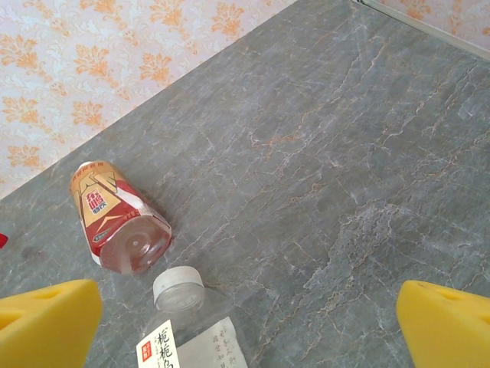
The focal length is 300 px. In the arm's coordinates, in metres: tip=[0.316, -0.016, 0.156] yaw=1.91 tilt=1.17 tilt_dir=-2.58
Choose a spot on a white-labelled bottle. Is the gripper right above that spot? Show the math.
White-labelled bottle: pixel (191, 330)
Spot straight below the gripper: (345, 355)
Gap right in the picture ≈ -0.122 m
Gap up in the picture ≈ 0.025 m
Picture right, in the arm's axes = (cos(yaw), sin(yaw)) = (cos(1.91), sin(1.91)) = (-0.333, 0.943)
Picture up, in the arm's axes = (-sin(yaw), cos(yaw)) = (-0.943, -0.333)
Move = gap right × picture right + gap up × picture up = -0.122 × (-0.333, 0.943) + 0.025 × (-0.943, -0.333) = (0.017, -0.123) m
New position = tip + move = (0.316, -0.016) + (0.017, -0.123) = (0.333, -0.139) m
Distance to move = √(0.017² + (-0.123)²) = 0.124 m
Lined up (within 0.02 m)? 0.124 ≥ 0.02, so no
